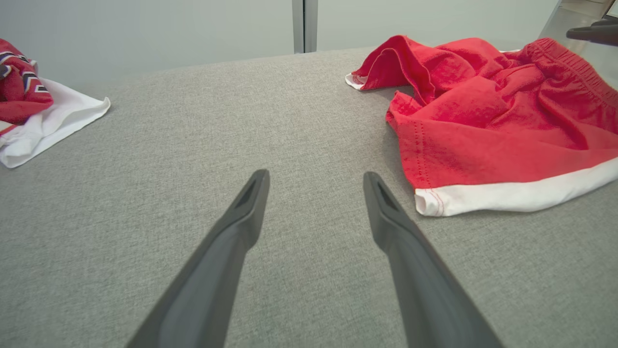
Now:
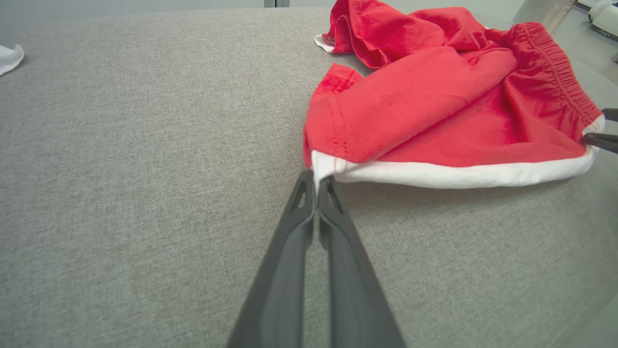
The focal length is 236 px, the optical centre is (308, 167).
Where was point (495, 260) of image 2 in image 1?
[533, 276]
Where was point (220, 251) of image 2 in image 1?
[277, 262]
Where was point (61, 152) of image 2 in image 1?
[146, 181]
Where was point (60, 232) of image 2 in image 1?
[149, 246]
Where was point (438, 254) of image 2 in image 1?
[475, 269]
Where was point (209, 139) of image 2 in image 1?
[263, 168]
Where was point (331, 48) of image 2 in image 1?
[360, 85]
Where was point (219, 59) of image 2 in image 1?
[265, 101]
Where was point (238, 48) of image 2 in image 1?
[280, 91]
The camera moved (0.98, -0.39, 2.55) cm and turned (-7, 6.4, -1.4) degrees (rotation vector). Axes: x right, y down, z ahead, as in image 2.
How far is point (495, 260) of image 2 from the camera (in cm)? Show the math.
Same point in image 1: (533, 276)
Lens distortion: too large to triangulate
Estimated depth ~ 14.8 cm
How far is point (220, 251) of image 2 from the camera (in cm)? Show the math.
Same point in image 1: (277, 262)
Lens distortion: small
Without the rotation = (277, 262) rotated by (7, -6.4, 1.4) degrees = (250, 230)
Shift in x = 250 - 220 = 30 px
Pixels from centre = 250 - 308 = -58 px
Depth = (focal length * move right - pixels from centre * move ahead) / shift = (236 * 0.98 - (-58) * 2.55) / 30 = (231.28 - (-147.9)) / 30 = 379.18 / 30 = 12.6 cm
